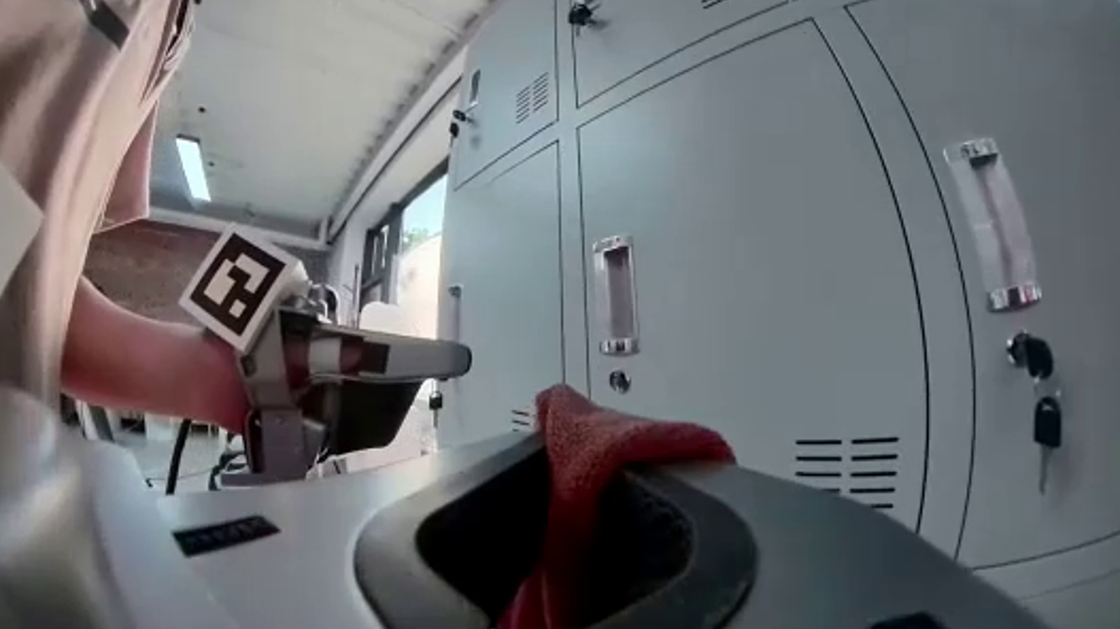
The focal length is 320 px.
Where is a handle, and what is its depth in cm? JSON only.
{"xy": [615, 268], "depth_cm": 29.3}
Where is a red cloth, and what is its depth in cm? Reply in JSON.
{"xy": [591, 440], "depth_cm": 8.5}
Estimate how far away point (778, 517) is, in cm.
4.7
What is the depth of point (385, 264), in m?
3.082
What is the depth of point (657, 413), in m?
0.243
